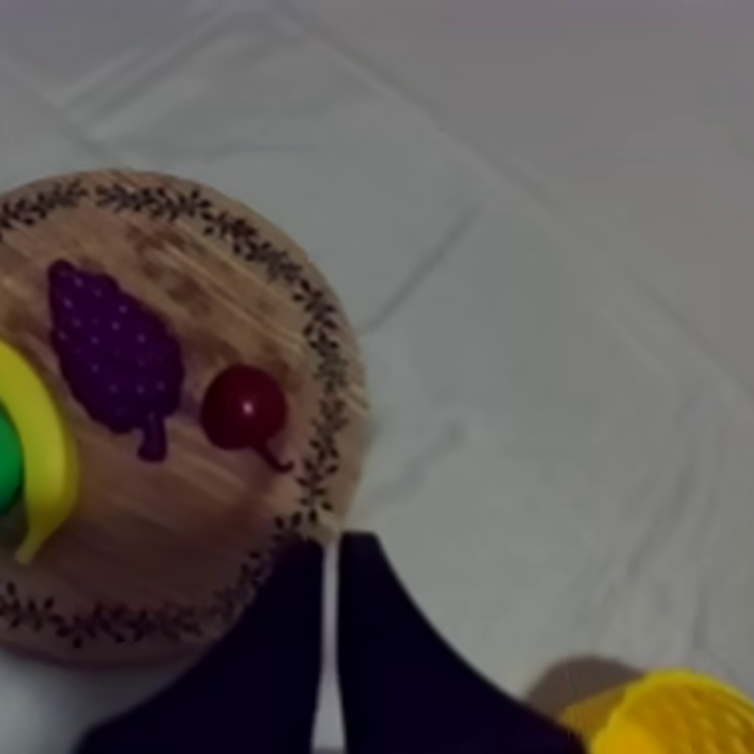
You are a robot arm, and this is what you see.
### Taking depth into account, what's the distance between the board located at (267,301) and the basket located at (676,714) in cm? Digits only.
35.9

### How wide must the gripper open to fit around the grapes located at (117,349) in cm? Digits only.
6.5

